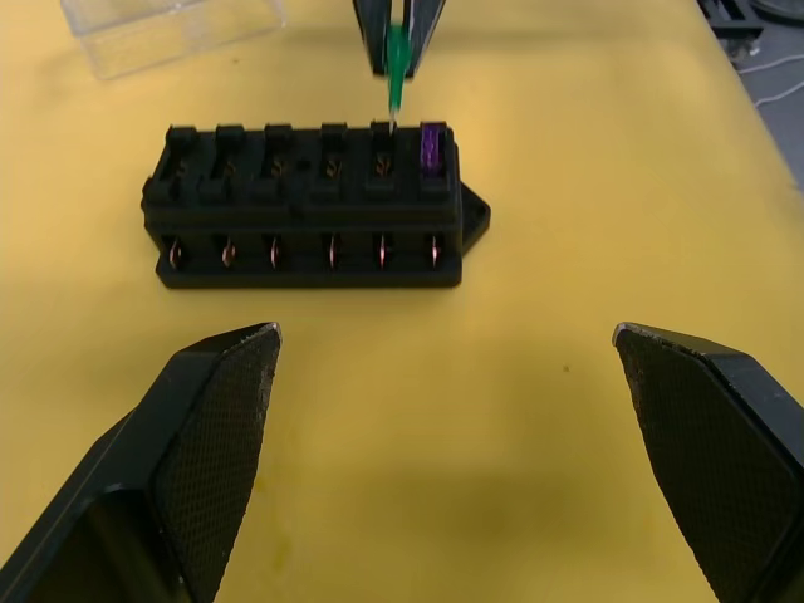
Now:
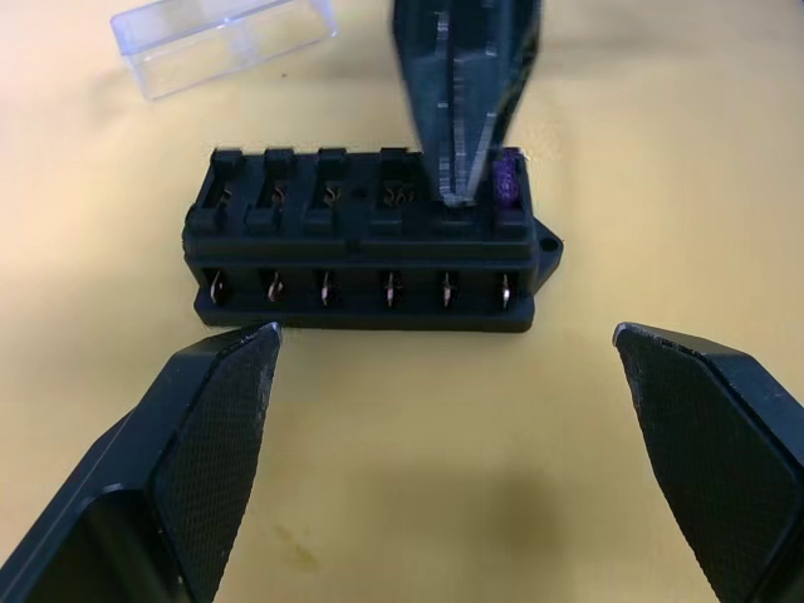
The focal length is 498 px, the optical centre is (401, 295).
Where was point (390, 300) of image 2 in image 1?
[331, 262]
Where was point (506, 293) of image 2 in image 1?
[435, 253]
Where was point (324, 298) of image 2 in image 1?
[273, 261]
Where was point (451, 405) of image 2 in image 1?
[387, 351]
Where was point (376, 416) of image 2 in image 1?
[321, 363]
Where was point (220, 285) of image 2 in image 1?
[178, 252]
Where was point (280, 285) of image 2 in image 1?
[233, 250]
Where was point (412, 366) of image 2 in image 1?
[353, 320]
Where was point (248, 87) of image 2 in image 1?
[199, 70]
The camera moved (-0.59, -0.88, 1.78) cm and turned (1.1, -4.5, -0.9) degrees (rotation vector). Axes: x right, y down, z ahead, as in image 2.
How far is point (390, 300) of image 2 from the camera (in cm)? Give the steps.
Same point in image 1: (331, 262)
Lens distortion: small
Corrected for the turn = (331, 262) rotated by (-1.1, 4.5, 0.9) degrees = (371, 271)
Parallax in y = 271 - 300 = -29 px
Pixels from centre = 271 - 295 = -24 px
Depth = (focal length * move down - pixels from centre * move ahead) / parallax = (498 * (-0.88) - (-24) * 1.78) / (-29) = (-438.24 - (-42.72)) / (-29) = -395.52 / (-29) = 13.6 cm
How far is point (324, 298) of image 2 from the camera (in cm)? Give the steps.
Same point in image 1: (273, 261)
Lens distortion: small
Corrected for the turn = (273, 261) rotated by (-1.1, 4.5, 0.9) degrees = (315, 269)
Parallax in y = 269 - 298 = -29 px
Pixels from centre = 269 - 295 = -26 px
Depth = (focal length * move down - pixels from centre * move ahead) / parallax = (498 * (-0.88) - (-26) * 1.78) / (-29) = (-438.24 - (-46.28)) / (-29) = -391.96 / (-29) = 13.5 cm
